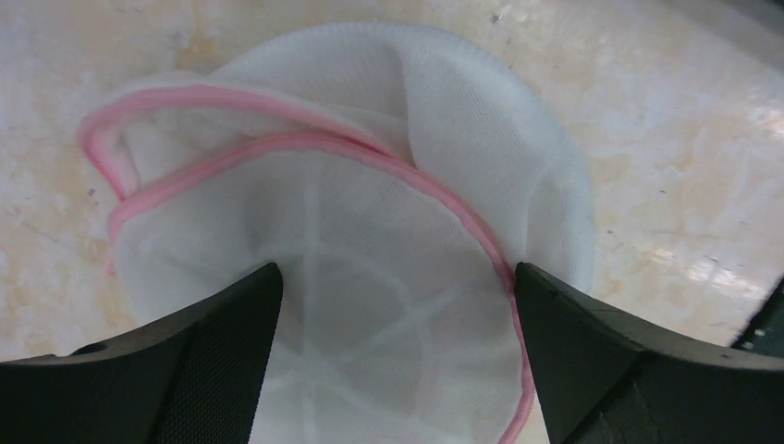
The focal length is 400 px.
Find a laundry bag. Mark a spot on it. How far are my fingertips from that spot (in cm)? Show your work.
Where the fingertips would meet: pixel (398, 274), depth ≈ 14.9 cm
Laundry bag: pixel (361, 161), depth ≈ 14.2 cm
Forward = object depth - fingertip depth = 14.2 - 14.9 = -0.7 cm
Right of the fingertips ≈ -1.3 cm
Down from the fingertips ≈ -4.1 cm
Distance = sqrt(forward^2 + right^2 + down^2) = sqrt((-0.7)^2 + (-1.3)^2 + (-4.1)^2) = 4.4 cm
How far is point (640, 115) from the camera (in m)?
0.148
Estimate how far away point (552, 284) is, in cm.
11.9
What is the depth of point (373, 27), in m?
0.133
